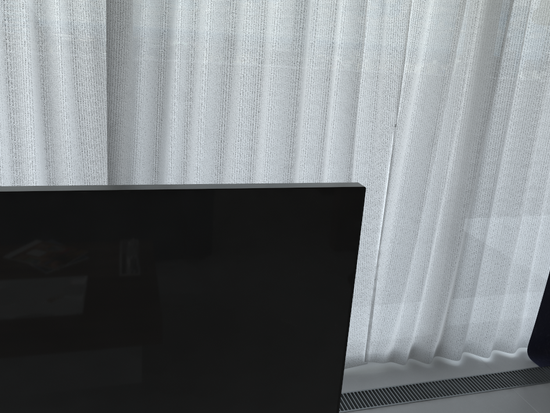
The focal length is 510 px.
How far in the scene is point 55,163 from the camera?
1736mm

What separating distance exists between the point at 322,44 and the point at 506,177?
3.55 ft

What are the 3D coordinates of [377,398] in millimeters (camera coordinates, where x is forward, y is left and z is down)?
(2264, -436, 813)

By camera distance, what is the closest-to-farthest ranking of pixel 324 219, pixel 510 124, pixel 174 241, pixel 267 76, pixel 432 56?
pixel 174 241 → pixel 324 219 → pixel 267 76 → pixel 432 56 → pixel 510 124

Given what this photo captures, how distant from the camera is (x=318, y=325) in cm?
62

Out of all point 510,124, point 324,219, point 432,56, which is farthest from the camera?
point 510,124

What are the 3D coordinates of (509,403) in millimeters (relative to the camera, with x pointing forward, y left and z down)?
(2282, -1001, 837)

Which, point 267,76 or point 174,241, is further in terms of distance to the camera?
point 267,76

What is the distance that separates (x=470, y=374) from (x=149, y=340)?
225 centimetres

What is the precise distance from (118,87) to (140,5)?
286 millimetres

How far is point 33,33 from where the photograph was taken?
1.60 m

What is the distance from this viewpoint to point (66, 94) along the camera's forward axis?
172 centimetres

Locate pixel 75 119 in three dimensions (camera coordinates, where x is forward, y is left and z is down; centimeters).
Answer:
(173, 69, -30)

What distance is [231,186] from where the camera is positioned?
1.76 feet

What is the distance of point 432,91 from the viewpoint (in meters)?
2.04

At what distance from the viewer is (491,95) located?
2089 millimetres

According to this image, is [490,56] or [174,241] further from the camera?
[490,56]

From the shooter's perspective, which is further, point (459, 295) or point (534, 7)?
point (459, 295)

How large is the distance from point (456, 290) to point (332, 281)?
6.63 feet

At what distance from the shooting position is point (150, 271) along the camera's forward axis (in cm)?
53

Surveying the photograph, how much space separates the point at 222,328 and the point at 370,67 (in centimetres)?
158

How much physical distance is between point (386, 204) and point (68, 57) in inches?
52.8

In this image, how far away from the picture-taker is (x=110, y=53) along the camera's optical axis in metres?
1.66
